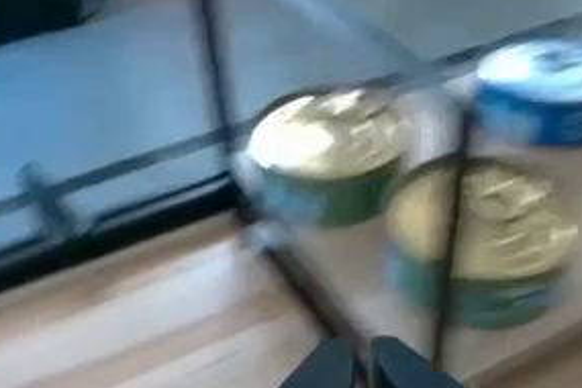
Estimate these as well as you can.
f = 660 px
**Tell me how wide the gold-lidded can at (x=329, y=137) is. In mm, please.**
Somewhere near 82 millimetres.

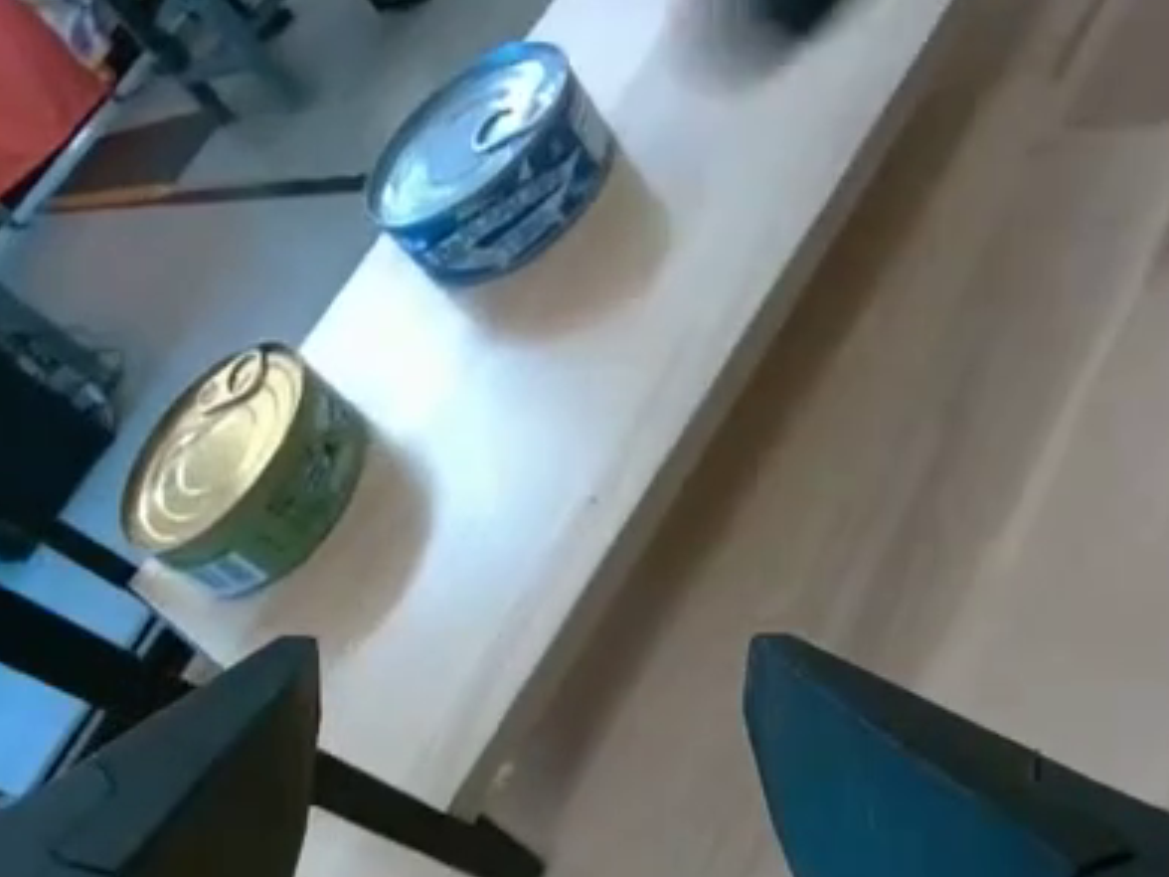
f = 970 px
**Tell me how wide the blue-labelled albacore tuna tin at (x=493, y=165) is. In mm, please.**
Somewhere near 80 millimetres.

